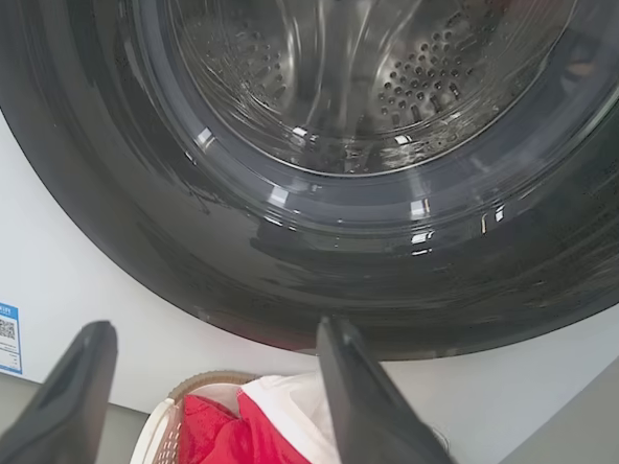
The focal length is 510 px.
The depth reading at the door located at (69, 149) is 0.339 metres.
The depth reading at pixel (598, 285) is 0.384 metres.
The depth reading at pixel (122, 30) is 0.327 metres.
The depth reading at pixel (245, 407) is 0.470 metres.
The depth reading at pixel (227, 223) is 0.388 metres.
